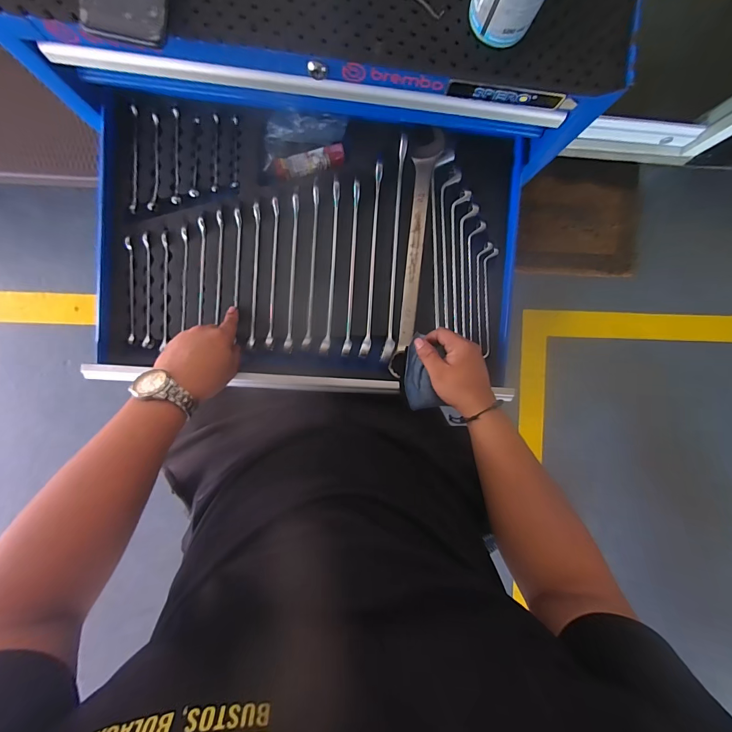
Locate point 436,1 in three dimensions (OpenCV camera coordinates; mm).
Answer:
(73, -368, 353)

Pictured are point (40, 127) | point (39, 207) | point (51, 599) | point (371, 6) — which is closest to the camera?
point (51, 599)

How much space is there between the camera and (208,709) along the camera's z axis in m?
0.171

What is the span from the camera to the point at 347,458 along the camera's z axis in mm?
370

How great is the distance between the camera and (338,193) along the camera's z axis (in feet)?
1.643

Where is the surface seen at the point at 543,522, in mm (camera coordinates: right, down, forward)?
(200, 175, 379)

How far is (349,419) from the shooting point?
48.3cm

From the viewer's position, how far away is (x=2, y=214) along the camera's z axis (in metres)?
1.198

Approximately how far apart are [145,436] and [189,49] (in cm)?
39.8

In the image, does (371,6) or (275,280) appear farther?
(275,280)

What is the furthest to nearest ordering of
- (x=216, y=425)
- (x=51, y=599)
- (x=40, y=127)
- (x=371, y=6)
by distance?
1. (x=40, y=127)
2. (x=216, y=425)
3. (x=371, y=6)
4. (x=51, y=599)

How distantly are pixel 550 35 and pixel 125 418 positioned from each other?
59.3cm

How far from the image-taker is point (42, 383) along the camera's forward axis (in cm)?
130.7

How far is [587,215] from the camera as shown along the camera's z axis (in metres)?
1.298

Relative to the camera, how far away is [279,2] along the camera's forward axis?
34.5cm

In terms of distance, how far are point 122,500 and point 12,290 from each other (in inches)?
56.42

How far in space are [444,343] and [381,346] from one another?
98mm

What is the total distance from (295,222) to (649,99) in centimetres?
209.1

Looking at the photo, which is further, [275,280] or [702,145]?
[702,145]

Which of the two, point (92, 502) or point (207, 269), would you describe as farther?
point (207, 269)

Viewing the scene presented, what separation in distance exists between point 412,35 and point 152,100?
36.6 cm

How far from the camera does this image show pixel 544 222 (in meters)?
1.274

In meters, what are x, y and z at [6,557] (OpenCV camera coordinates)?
(-0.293, 0.156, 0.289)
